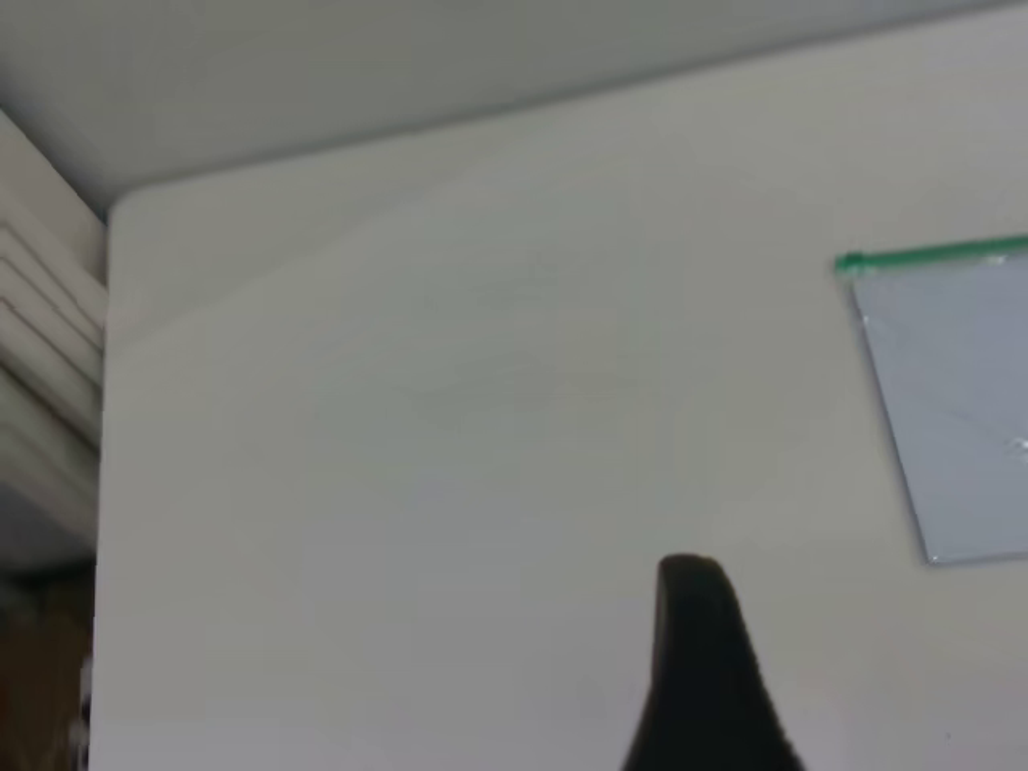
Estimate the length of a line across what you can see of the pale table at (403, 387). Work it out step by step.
True size ≈ 56.0 cm
Endpoints: (106, 387), (874, 387)
Size in pixels = 874 − 106 = 768 px
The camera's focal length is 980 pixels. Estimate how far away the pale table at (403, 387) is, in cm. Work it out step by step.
Distance = focal length × true size ÷ size in pixels = 980 × 56.0 ÷ 768 = 71.5 cm
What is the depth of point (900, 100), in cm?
78.2
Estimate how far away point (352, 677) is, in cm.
63.2
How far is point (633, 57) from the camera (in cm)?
81.4
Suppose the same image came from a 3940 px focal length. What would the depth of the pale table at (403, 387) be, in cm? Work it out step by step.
Distance = focal length × true size ÷ size in pixels = 3940 × 56.0 ÷ 768 = 287.3 cm
